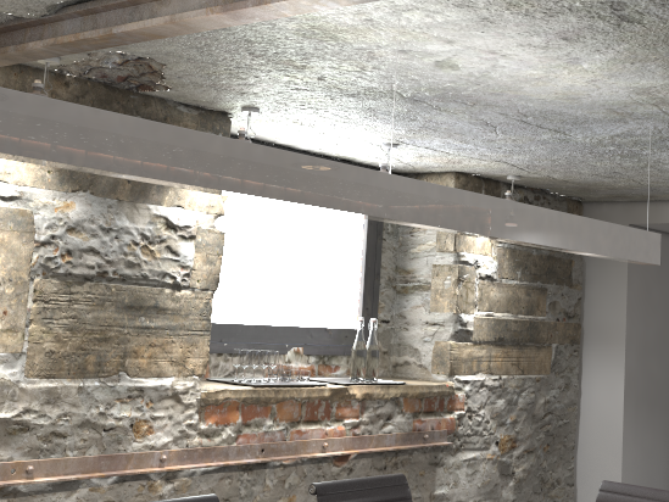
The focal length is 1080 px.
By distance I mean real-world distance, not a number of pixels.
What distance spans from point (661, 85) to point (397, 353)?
107 inches

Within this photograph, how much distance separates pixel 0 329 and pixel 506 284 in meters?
3.05

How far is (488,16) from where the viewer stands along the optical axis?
8.72 feet

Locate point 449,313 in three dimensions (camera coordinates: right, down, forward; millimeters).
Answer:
(587, 319, 5550)

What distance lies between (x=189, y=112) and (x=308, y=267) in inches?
52.5

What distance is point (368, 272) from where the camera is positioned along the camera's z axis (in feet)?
18.2

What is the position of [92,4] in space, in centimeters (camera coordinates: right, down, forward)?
(-64, -65, 283)

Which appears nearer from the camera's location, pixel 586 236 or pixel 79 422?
pixel 586 236

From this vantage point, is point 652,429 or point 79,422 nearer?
point 79,422

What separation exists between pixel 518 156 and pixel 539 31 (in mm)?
2178

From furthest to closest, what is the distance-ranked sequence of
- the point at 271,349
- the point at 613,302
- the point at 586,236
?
the point at 613,302, the point at 271,349, the point at 586,236

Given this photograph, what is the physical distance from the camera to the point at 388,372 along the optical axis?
570 cm

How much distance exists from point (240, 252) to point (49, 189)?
1344 mm

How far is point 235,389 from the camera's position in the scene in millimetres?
4351

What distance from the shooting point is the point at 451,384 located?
548cm

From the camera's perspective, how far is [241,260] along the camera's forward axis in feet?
16.2

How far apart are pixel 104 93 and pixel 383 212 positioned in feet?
5.32

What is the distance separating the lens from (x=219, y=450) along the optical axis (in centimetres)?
428

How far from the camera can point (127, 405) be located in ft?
13.0

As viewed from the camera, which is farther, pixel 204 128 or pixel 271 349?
pixel 271 349

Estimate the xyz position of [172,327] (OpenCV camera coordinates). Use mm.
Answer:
(-609, 284, 4130)

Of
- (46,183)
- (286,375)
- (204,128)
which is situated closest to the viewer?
(46,183)

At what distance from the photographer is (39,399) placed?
3.70 metres
